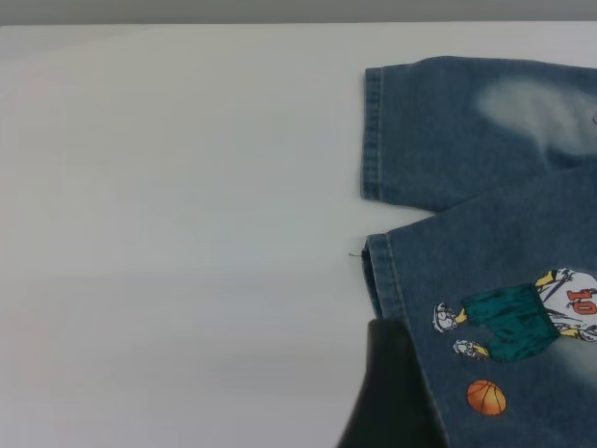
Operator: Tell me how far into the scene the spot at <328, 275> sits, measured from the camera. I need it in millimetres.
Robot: 501mm.
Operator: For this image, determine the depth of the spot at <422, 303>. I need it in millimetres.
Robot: 477mm.
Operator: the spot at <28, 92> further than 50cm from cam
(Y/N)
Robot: Y.
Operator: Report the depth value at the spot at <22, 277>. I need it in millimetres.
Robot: 501mm.
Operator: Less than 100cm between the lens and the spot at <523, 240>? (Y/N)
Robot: Y.
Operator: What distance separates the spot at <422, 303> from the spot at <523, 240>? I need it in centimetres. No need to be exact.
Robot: 11cm.
